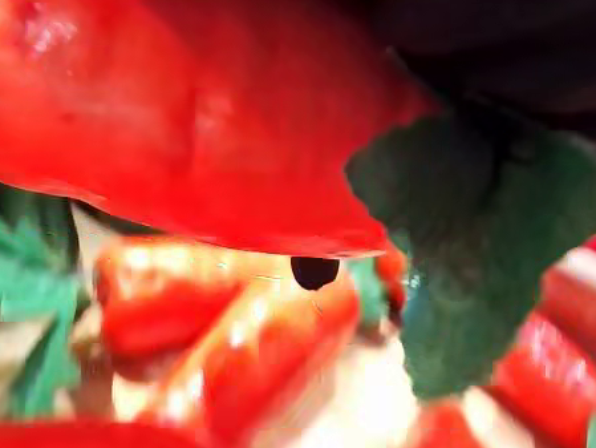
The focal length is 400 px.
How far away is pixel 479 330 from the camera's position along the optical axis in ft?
0.24

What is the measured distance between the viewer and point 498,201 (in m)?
0.07

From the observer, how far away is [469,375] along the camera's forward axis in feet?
0.27

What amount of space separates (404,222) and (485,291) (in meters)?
0.02

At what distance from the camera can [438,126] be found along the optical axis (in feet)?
0.20

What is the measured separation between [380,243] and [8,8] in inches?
2.39

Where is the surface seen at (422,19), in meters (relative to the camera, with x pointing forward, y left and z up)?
(0.053, -0.016, 0.026)

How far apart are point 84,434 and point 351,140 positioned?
0.09 meters

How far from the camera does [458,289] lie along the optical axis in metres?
0.07

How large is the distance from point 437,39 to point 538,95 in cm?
1.5

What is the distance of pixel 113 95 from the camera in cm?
5.1

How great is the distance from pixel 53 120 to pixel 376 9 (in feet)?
0.14

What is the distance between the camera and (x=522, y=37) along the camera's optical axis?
50mm

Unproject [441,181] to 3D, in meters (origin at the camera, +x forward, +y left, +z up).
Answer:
(0.063, -0.022, 0.006)

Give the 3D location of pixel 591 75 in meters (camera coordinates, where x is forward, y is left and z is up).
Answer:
(0.051, -0.036, 0.018)

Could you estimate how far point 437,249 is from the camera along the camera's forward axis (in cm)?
6.9

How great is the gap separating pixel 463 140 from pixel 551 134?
1.2 cm

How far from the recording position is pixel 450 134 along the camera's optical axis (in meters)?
0.06
